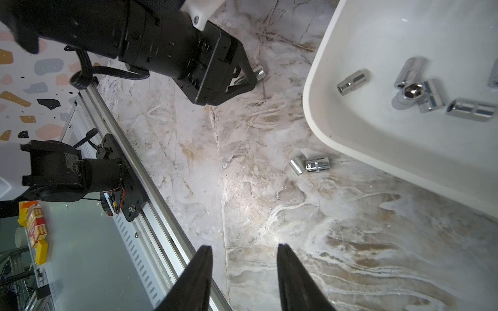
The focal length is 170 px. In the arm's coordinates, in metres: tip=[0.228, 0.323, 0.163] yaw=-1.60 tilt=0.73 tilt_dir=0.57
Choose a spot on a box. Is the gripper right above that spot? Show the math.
Box: pixel (310, 107)
Spot straight below the gripper: (297, 210)
Gap right in the image ≈ 0.027 m
Gap up in the image ≈ 0.099 m
Image right, in the arm's axes = (cos(yaw), sin(yaw)) = (cos(-1.60), sin(-1.60)) = (-0.029, -1.000)
Image up, in the arm's axes = (-sin(yaw), cos(yaw)) = (1.000, -0.029)
Move = gap right * image right + gap up * image up = 0.027 * (-0.029, -1.000) + 0.099 * (1.000, -0.029) = (0.098, -0.030) m
Target = tip + move = (0.228, 0.323) + (0.098, -0.030) = (0.326, 0.293) m
Length of the move = sqrt(0.098^2 + (-0.030)^2) = 0.102 m
Lined up (within 0.02 m)? 0.102 >= 0.02, so no
